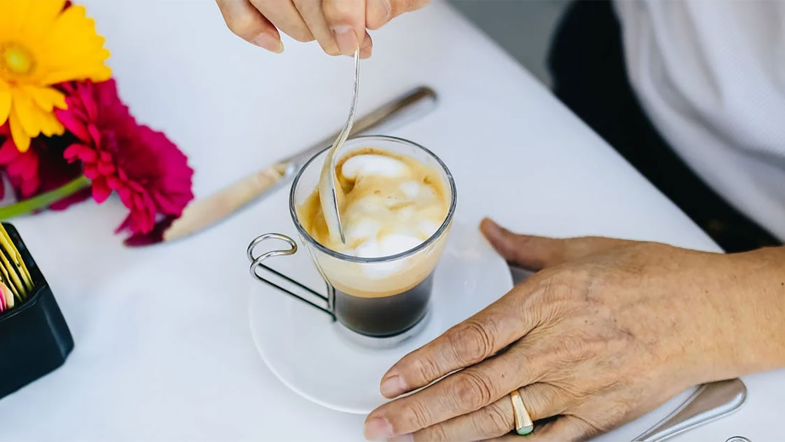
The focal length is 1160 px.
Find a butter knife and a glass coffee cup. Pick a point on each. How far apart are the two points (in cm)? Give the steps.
Butter knife: at (279, 173), depth ≈ 62.5 cm
Glass coffee cup: at (361, 278), depth ≈ 52.4 cm
Difference in the image plane ≈ 6.9 cm
Depth difference = 62.5 - 52.4 = 10.1 cm
Straight-line distance = √(difference in the image plane² + depth difference²) = √(6.9² + 10.1²) = 12.2 cm
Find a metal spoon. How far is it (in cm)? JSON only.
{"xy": [328, 170], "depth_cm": 51.4}
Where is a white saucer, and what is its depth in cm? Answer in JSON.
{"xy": [352, 361], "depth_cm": 55.9}
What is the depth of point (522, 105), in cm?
65.9
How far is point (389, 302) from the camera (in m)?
0.552
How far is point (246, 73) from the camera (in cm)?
68.3
